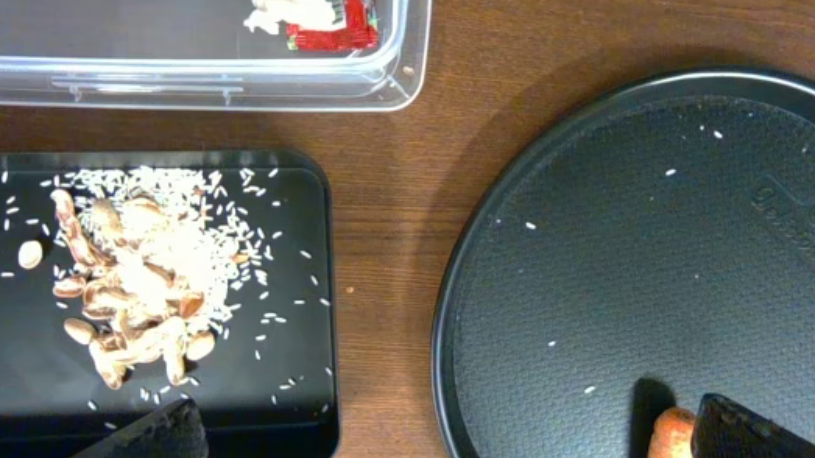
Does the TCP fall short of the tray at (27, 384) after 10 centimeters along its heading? yes
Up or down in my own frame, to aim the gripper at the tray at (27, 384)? down
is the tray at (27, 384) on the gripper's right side no
